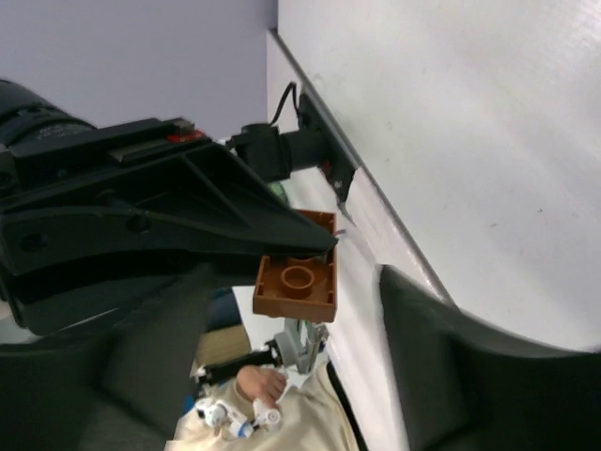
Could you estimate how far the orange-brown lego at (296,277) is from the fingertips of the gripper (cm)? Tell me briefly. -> About 0.6 centimeters.
